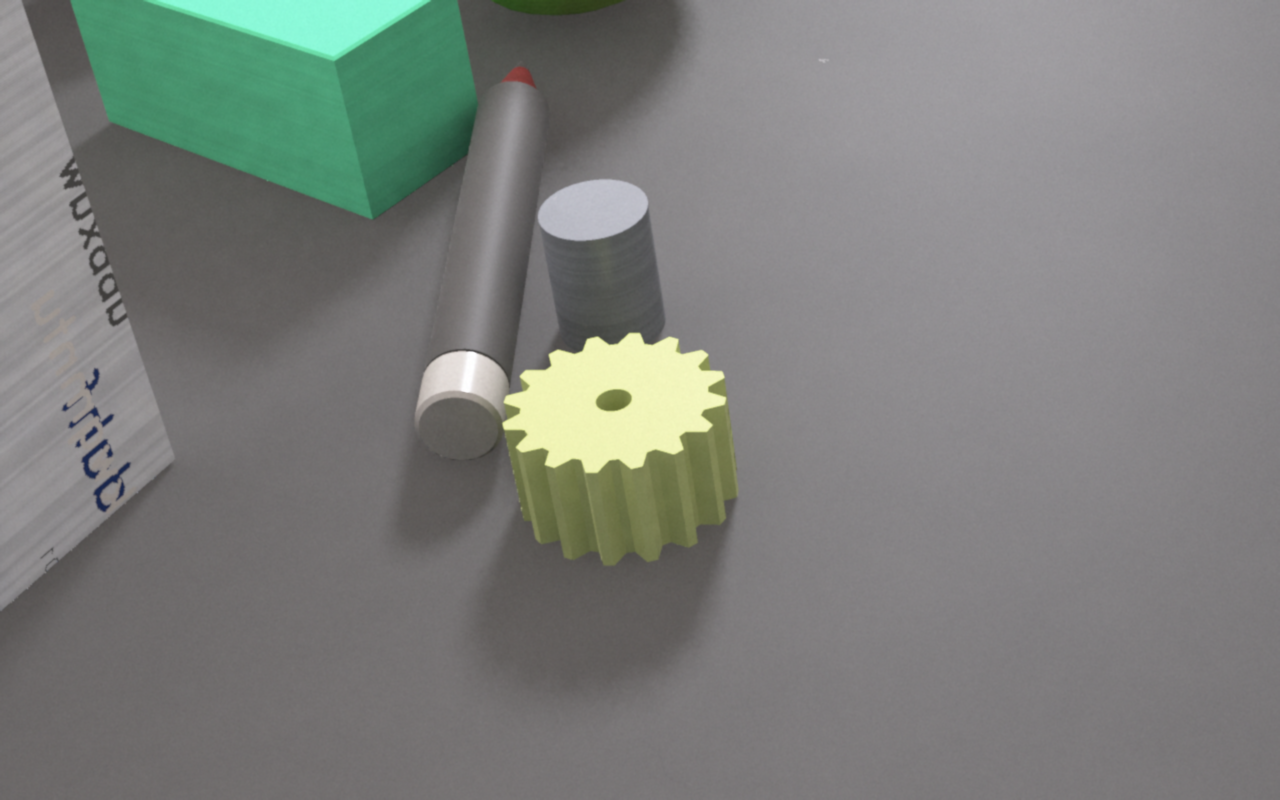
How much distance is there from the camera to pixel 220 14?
515 mm

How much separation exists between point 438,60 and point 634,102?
0.06 m

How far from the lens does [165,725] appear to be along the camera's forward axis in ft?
1.28

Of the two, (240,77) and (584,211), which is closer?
(584,211)

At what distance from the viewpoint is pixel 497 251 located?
0.47 metres

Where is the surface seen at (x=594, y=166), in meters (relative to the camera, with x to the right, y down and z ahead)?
(-0.011, -0.056, 0.523)

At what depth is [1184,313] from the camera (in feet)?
1.46

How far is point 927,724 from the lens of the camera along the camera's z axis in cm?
36.5

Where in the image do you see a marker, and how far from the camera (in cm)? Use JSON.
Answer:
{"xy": [485, 274], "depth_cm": 46.0}

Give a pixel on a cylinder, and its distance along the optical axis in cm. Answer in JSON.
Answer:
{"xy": [602, 263], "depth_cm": 44.6}

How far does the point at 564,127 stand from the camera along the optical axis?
540mm

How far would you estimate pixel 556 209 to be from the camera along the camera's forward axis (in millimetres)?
454

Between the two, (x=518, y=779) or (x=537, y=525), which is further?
(x=537, y=525)

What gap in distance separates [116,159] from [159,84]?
0.082 ft

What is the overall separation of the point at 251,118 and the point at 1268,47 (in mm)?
245

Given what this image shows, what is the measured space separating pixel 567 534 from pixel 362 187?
138mm

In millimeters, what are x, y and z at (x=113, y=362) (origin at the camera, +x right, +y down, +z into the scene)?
(-103, -7, 429)

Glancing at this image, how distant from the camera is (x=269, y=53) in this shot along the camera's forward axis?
1.658 ft

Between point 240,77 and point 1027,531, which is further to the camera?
point 240,77
